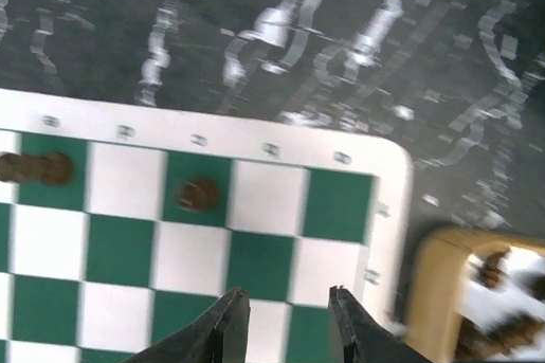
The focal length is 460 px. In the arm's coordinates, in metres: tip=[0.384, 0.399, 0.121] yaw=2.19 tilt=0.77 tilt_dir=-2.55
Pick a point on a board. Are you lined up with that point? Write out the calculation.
Board: at (30, 278)
Going straight down, the gripper lands at: (288, 257)
Gap right in the image ≈ -0.136 m
Gap up in the image ≈ -0.009 m
Image right, in the arm's axes = (cos(yaw), sin(yaw)) = (cos(2.19), sin(2.19)) = (-0.580, 0.814)
Image up, in the arm's axes = (-sin(yaw), cos(yaw)) = (-0.814, -0.580)
Move = gap right × image right + gap up × image up = -0.136 × (-0.580, 0.814) + (-0.009) × (-0.814, -0.580) = (0.086, -0.105) m
Target = tip + move = (0.384, 0.399) + (0.086, -0.105) = (0.470, 0.294) m
Distance to move = √(0.086² + (-0.105)²) = 0.136 m
Lined up (within 0.02 m)? 0.136 ≥ 0.02, so no
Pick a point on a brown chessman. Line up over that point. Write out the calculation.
Brown chessman: at (46, 169)
Going straight down, the gripper lands at: (288, 257)
Gap right in the image ≈ -0.114 m
Gap up in the image ≈ 0.047 m
Image right, in the arm's axes = (cos(yaw), sin(yaw)) = (cos(2.19), sin(2.19)) = (-0.580, 0.814)
Image up, in the arm's axes = (-sin(yaw), cos(yaw)) = (-0.814, -0.580)
Move = gap right × image right + gap up × image up = -0.114 × (-0.580, 0.814) + 0.047 × (-0.814, -0.580) = (0.028, -0.120) m
Target = tip + move = (0.384, 0.399) + (0.028, -0.120) = (0.412, 0.279) m
Distance to move = √(0.028² + (-0.120)²) = 0.123 m
Lined up already (within 0.02 m)? 0.123 ≥ 0.02, so no
